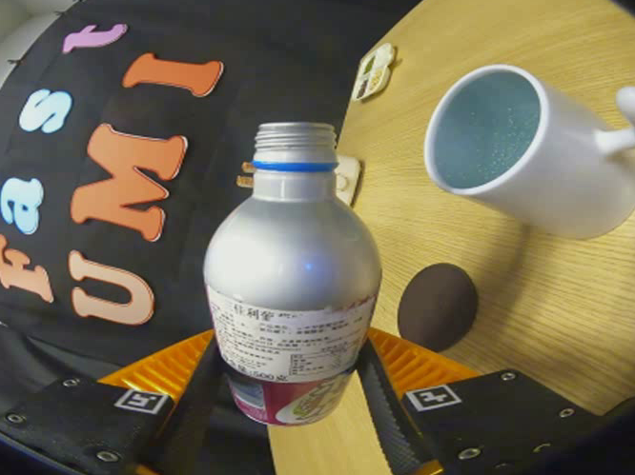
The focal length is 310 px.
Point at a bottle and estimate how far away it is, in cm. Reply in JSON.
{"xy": [294, 261], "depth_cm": 9.2}
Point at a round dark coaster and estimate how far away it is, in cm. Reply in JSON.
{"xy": [438, 306], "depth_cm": 24.5}
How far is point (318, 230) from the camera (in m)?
0.097
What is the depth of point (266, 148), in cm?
10.0
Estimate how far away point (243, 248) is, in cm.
9.7
